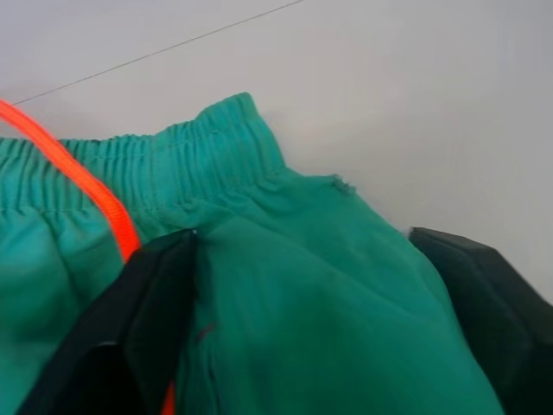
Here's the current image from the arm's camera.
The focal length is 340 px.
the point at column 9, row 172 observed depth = 9.9cm
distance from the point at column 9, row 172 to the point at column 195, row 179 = 5.4cm
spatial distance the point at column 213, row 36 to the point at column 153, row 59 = 2.9cm
